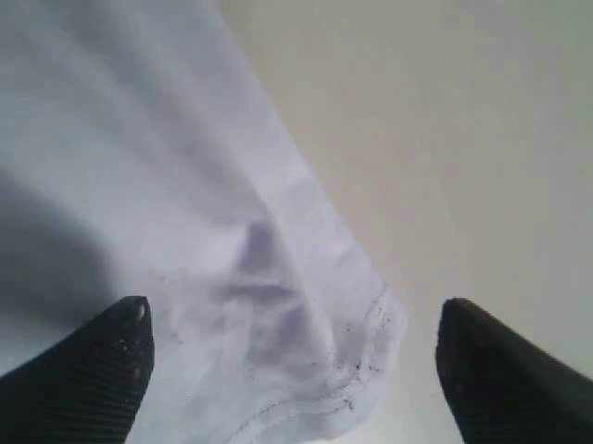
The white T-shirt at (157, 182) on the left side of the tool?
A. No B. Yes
B
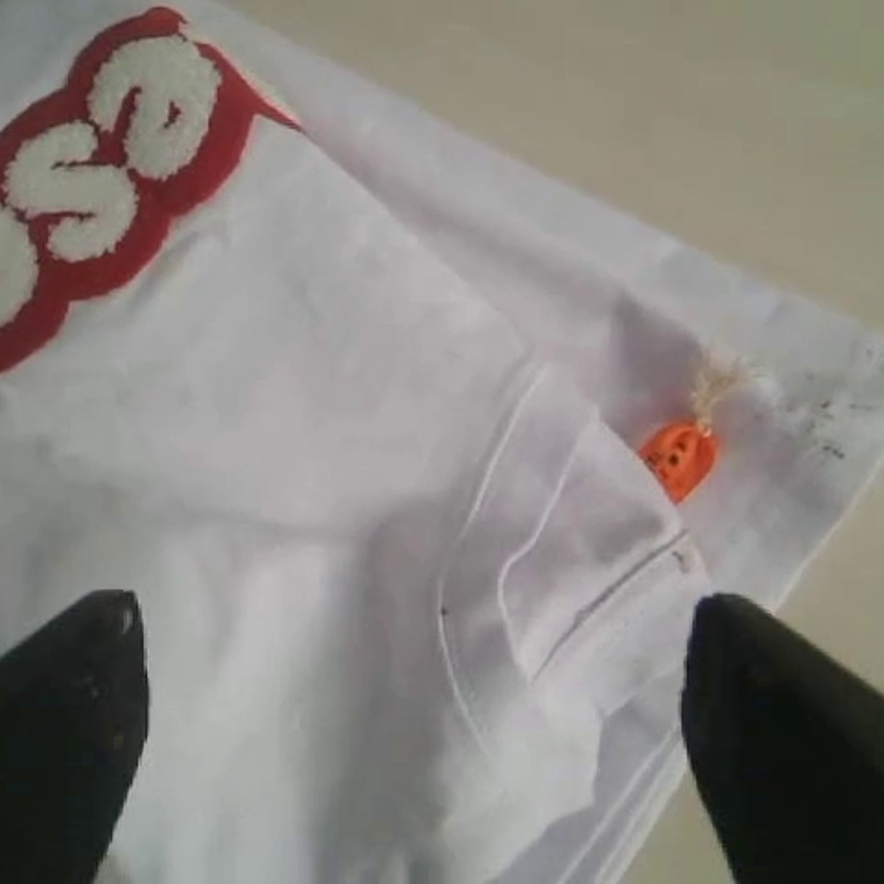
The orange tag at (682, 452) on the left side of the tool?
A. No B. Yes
A
